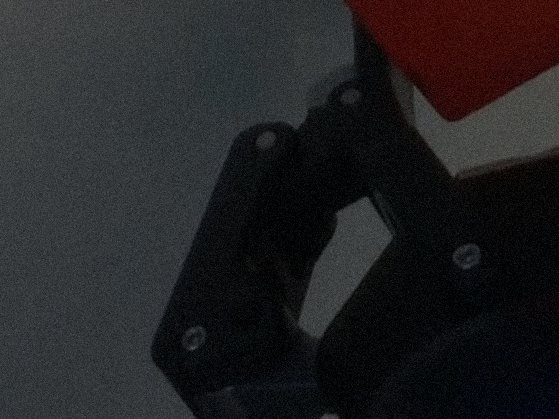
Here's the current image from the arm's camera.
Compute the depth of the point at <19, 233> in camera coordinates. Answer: About 17 inches
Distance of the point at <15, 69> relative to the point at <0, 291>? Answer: About 4 inches
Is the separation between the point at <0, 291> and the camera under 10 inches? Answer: No
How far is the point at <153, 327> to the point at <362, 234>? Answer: About 4 inches
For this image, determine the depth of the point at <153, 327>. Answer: About 17 inches
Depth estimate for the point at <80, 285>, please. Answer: About 17 inches
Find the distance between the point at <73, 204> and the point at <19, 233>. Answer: About 1 inch
